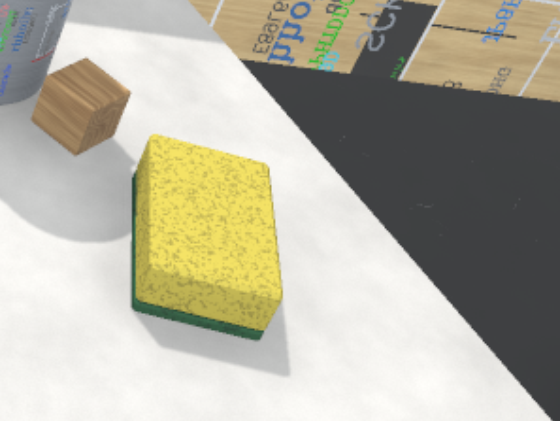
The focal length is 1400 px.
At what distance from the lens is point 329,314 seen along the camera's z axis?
2.247ft

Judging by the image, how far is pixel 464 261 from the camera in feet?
2.50

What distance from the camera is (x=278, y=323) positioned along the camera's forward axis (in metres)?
0.67

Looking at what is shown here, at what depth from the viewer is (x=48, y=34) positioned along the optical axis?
68.2 centimetres

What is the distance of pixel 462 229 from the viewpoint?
2.569ft
